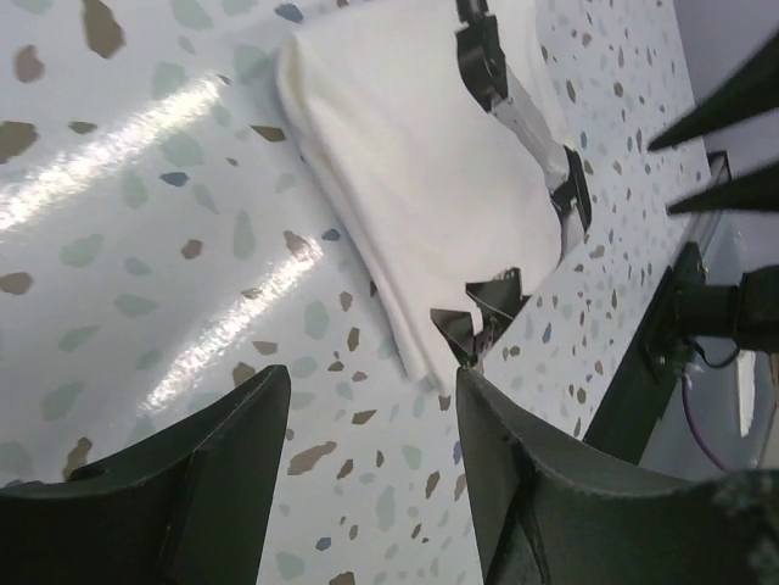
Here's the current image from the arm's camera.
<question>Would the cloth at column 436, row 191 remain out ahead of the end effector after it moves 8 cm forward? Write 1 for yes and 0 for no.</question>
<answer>1</answer>
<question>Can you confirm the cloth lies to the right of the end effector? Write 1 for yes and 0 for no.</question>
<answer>1</answer>
